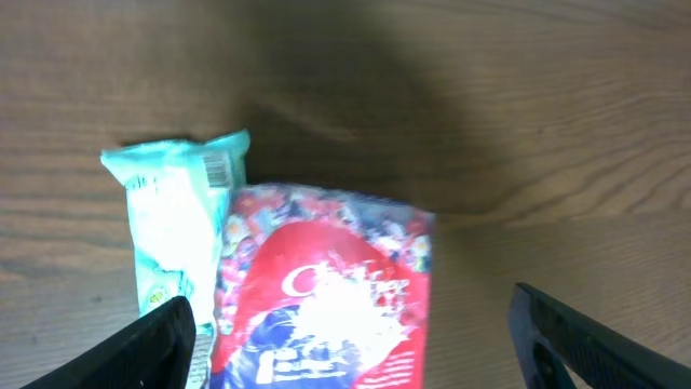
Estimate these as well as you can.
The lateral correction needed for the mint-green packet @ column 180, row 176 is to the left.
Along the gripper's pointing direction, the mint-green packet @ column 180, row 176 lies ahead of the fingertips by 118 millimeters.
